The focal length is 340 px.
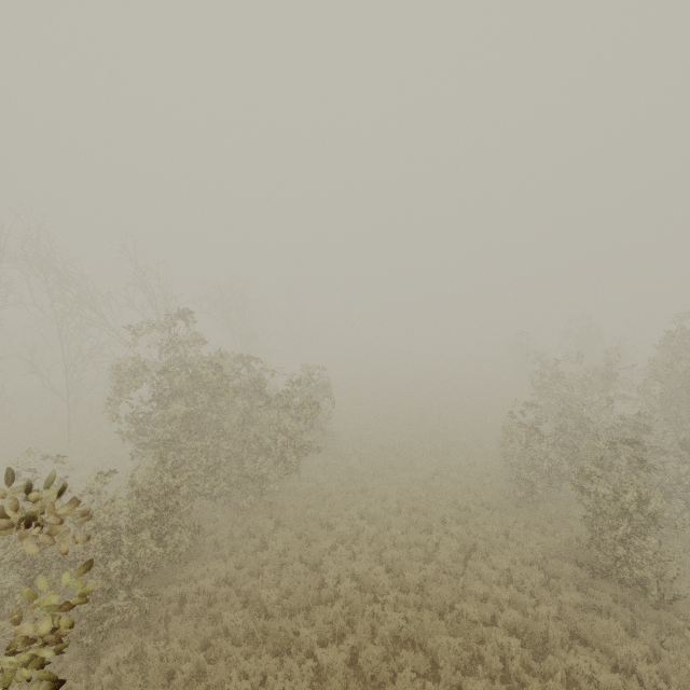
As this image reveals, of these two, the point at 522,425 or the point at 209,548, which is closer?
the point at 209,548

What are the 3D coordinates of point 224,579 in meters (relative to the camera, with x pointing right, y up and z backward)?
(-3.65, -7.12, -10.47)

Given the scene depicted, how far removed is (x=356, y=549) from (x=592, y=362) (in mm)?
31377

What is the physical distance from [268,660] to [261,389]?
27.8 ft

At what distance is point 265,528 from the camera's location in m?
12.6

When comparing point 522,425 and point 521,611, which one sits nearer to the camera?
point 521,611

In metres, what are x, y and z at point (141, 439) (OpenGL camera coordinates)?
(-6.88, -3.19, -11.68)

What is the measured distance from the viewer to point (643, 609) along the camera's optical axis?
361 inches

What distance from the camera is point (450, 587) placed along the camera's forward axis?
9.59 m

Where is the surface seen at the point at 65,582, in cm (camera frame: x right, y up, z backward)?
(-235, -200, -290)

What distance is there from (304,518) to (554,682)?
27.0ft

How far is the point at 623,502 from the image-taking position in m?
8.37

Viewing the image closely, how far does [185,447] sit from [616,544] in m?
12.7

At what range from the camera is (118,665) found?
317 inches

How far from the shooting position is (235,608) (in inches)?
365

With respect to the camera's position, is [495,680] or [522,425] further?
[522,425]

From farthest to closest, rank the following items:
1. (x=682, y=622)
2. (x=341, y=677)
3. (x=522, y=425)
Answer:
(x=522, y=425) → (x=682, y=622) → (x=341, y=677)

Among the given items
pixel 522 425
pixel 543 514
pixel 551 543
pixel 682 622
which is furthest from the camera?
pixel 522 425

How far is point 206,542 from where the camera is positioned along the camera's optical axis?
460 inches

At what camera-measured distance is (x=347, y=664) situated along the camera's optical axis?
805 cm
